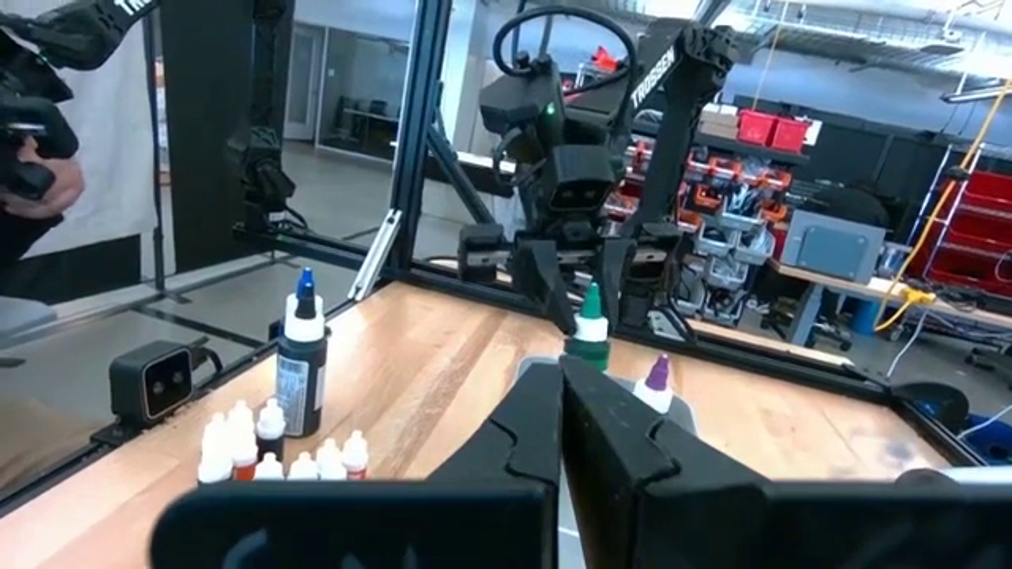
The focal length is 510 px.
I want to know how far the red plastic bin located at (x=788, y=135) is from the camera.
I'd estimate 2045 millimeters.

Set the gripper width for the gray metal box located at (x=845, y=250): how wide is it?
About 222 millimeters.

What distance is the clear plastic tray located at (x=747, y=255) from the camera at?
About 2100 millimeters.

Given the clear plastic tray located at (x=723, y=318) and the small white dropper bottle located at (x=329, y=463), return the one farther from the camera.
It would be the clear plastic tray.

